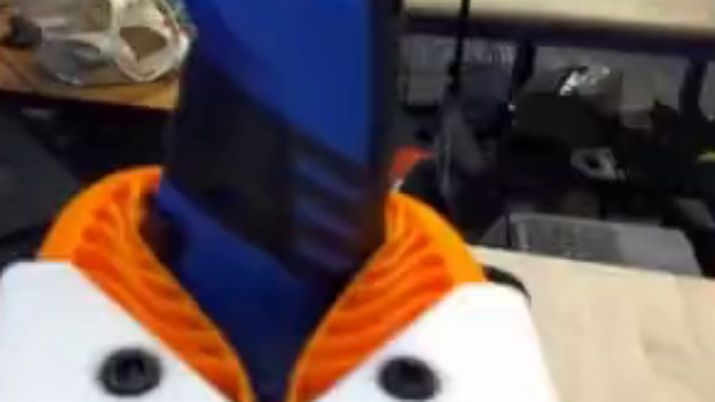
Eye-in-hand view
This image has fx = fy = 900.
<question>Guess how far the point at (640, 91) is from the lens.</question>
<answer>3.0 m or so.</answer>
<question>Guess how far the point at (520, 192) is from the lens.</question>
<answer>2.4 m or so.</answer>
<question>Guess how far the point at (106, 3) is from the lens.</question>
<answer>1.3 m or so.</answer>
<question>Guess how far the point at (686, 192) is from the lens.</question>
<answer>2.5 m or so.</answer>
